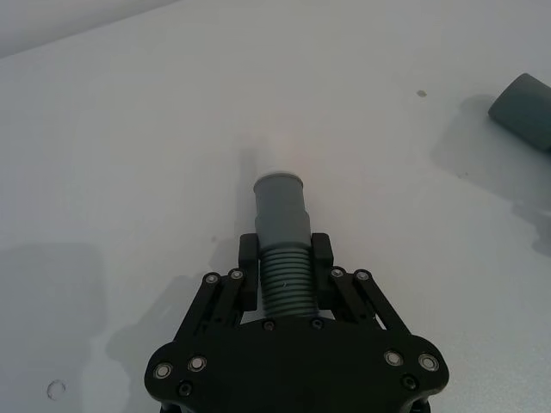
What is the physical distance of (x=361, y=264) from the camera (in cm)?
14.7

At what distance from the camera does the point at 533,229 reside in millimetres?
167

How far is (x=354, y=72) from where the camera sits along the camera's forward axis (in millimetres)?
200

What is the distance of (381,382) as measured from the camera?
0.289 ft

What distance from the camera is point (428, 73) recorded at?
8.22 inches

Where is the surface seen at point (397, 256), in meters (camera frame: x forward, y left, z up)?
(0.151, -0.055, -0.022)

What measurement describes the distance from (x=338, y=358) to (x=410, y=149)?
0.12 m

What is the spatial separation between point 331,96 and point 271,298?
11.5 cm

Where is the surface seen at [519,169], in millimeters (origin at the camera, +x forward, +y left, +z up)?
(186, -136, 22)

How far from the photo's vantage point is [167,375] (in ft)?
0.30

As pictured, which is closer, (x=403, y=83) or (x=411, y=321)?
(x=411, y=321)

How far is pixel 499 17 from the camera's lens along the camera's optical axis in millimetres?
243

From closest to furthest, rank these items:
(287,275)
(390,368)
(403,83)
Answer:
(390,368) → (287,275) → (403,83)

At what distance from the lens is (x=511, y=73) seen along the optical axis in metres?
0.22

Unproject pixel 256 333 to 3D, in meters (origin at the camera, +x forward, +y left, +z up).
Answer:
(0.103, 0.005, -0.038)

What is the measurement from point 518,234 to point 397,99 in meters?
0.10

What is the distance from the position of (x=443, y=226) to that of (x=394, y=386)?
95 millimetres

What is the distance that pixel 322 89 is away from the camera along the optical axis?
190mm

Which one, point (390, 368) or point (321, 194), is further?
point (321, 194)

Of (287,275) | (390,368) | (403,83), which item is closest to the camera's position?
(390,368)

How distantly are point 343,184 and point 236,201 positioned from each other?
54 millimetres

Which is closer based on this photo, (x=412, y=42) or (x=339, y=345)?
(x=339, y=345)

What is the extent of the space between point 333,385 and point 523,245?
0.429 feet
